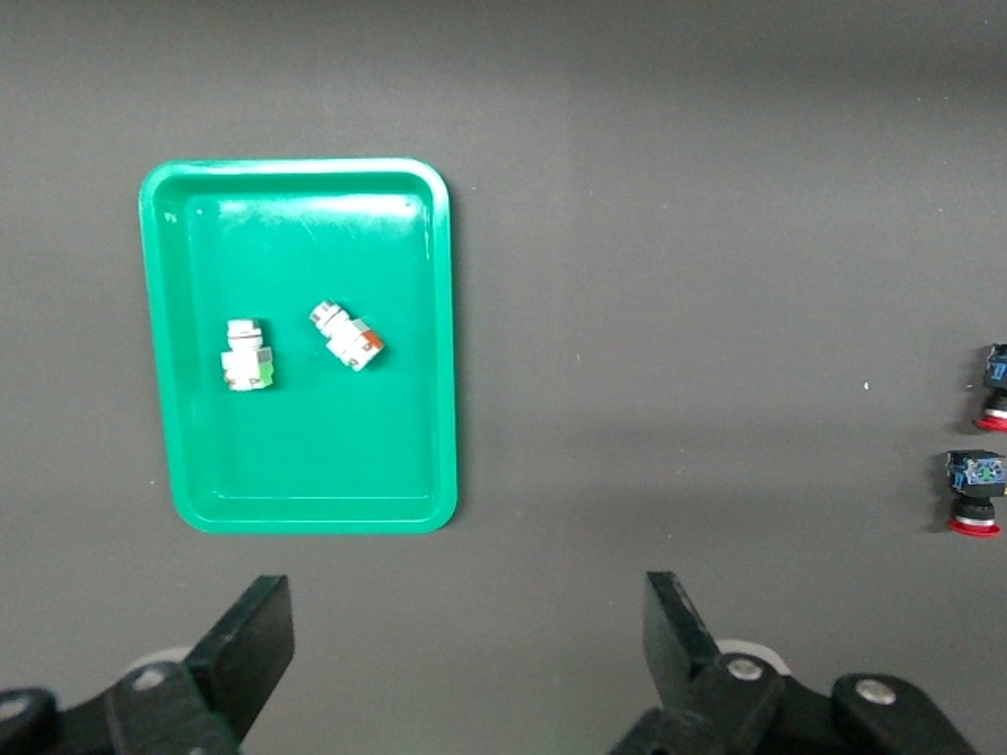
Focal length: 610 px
> Planning a pinch grasp on the green tray at (337, 449): how wide is it? Say it as you would aloud.
Ten inches.
> Say the depth of the green tray at (337, 449). Say it as you would aloud.
Twenty-three inches.
